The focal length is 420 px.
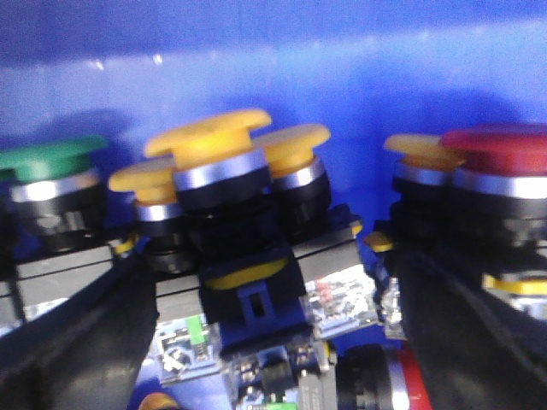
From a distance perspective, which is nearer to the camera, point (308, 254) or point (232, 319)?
point (232, 319)

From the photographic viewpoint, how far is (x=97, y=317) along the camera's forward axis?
8.2 cm

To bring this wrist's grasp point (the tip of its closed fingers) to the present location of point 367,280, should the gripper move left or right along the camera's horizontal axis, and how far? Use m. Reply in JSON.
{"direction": "right", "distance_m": 0.033}

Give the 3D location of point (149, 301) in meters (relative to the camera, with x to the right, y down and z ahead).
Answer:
(-0.032, 0.029, 0.110)

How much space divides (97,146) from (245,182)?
60 mm

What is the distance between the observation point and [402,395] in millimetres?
151

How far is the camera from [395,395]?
152 millimetres

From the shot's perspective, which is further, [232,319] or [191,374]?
[191,374]

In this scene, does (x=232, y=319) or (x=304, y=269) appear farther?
(x=304, y=269)

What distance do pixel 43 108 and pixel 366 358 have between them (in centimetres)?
15.0

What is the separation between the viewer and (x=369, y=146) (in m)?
0.164

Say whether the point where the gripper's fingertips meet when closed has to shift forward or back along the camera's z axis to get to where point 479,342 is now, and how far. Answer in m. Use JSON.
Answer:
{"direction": "back", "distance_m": 0.039}

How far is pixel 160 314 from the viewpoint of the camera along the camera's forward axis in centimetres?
14.1

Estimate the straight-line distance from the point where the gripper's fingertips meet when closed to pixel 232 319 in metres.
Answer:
0.013

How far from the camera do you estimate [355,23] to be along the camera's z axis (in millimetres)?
154

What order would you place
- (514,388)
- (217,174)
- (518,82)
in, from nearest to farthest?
(514,388)
(217,174)
(518,82)

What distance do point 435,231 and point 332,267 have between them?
0.118 feet

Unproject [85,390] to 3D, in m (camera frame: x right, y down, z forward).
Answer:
(-0.034, 0.037, 0.077)

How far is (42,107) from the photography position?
0.153 metres

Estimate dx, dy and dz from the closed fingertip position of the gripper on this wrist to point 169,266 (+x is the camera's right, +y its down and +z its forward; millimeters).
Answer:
(-33, -8, 20)

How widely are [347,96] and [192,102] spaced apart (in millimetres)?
58

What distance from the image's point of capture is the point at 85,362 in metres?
0.077

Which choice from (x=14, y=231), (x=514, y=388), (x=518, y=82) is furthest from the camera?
(x=518, y=82)

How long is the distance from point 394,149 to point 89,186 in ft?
0.341

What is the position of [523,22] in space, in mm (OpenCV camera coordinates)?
(92, -61, 156)

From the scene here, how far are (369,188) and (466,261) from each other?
0.175 feet

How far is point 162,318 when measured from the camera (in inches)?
5.57
